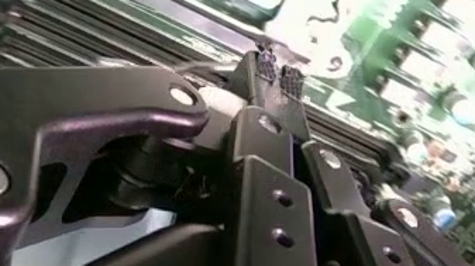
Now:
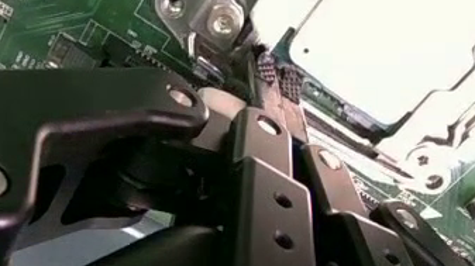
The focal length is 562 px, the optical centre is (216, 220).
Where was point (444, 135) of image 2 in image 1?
[331, 14]
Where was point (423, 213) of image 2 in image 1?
[333, 97]
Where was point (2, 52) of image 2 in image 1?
out of view
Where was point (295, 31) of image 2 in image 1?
out of view
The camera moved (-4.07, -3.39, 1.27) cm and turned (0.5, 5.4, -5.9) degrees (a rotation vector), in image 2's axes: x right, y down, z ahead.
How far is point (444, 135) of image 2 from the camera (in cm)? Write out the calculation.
In image 1: (331, 14)
Lens distortion: small
Corrected for the turn = (331, 14) rotated by (-0.5, -5.4, 5.9) degrees = (296, 33)
Shift in x = 296 - 444 = -148 px
Pixels from centre = 296 - 216 = 80 px
Depth = (focal length * move right - pixels from centre * move ahead) / shift = (562 * (-4.07) - 80 * 1.27) / (-148) = (-2287.34 - 101.6) / (-148) = -2388.94 / (-148) = 16.1 cm
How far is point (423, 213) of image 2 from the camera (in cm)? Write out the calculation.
In image 1: (333, 97)
Lens distortion: small
Corrected for the turn = (333, 97) rotated by (-0.5, -5.4, 5.9) degrees = (290, 114)
Shift in x = 290 - 423 = -133 px
Pixels from centre = 290 - 216 = 74 px
Depth = (focal length * move right - pixels from centre * move ahead) / shift = (562 * (-4.07) - 74 * 1.27) / (-133) = (-2287.34 - 93.98) / (-133) = -2381.32 / (-133) = 17.9 cm
